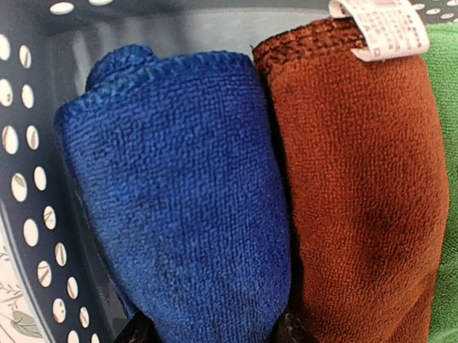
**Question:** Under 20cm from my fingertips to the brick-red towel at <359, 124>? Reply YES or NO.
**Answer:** YES

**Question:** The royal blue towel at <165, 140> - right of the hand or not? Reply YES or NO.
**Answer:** NO

